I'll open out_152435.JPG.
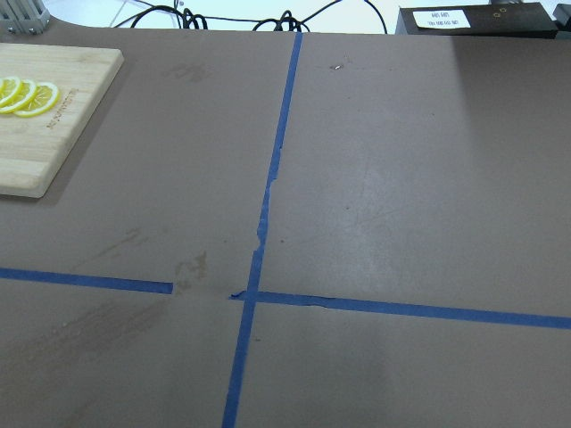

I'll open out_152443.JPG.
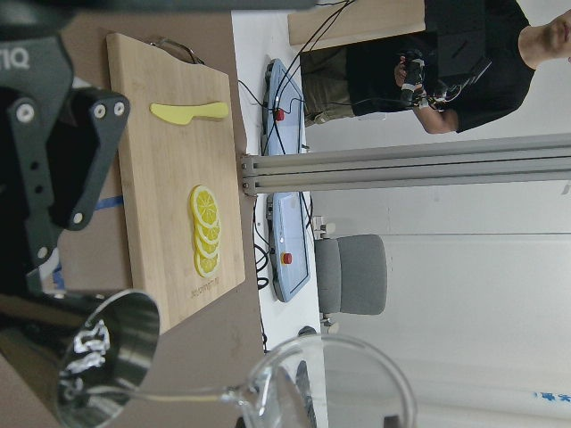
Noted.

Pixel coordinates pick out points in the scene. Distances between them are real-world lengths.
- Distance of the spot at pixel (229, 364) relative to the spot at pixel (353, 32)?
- 99.7 cm
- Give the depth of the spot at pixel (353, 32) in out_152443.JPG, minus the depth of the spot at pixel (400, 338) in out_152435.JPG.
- 88.0 cm
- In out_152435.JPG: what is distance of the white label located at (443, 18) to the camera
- 64.8 cm
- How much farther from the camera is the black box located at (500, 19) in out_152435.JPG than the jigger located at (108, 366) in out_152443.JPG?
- 47.8 cm
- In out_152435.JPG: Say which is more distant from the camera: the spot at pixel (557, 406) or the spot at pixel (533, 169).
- the spot at pixel (533, 169)
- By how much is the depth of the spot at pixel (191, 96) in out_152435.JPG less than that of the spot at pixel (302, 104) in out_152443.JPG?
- 75.2 cm
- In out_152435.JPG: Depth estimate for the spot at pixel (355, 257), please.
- 37.9 cm
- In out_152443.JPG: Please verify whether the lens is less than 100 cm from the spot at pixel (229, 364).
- yes
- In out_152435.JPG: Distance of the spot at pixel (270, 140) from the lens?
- 46.8 cm
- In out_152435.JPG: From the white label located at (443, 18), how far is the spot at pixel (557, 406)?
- 56.9 cm
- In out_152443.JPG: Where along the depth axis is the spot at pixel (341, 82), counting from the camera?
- 159.3 cm
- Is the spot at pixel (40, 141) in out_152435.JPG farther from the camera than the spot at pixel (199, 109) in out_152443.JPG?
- no
